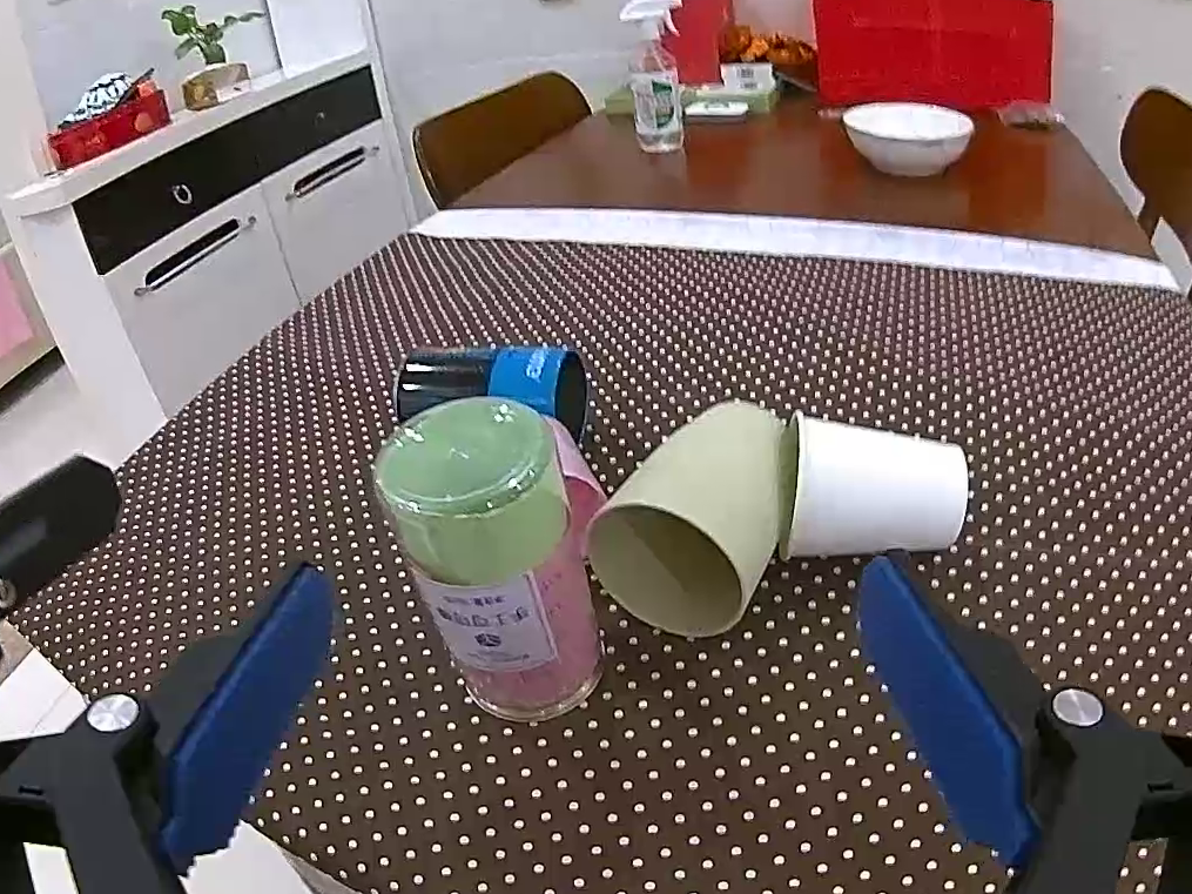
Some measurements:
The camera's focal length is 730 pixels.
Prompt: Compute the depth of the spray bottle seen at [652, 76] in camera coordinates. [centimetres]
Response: About 93.4 centimetres.

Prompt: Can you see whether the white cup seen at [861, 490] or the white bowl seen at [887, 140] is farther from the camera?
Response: My answer is the white bowl.

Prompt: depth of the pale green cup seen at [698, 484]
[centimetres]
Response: Around 30.6 centimetres.

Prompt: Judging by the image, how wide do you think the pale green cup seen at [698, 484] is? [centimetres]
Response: Somewhere near 7.1 centimetres.

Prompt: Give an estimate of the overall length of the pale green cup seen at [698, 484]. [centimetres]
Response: 11.8 centimetres.

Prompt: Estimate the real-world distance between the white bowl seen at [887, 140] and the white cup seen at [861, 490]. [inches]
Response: 23.5 inches

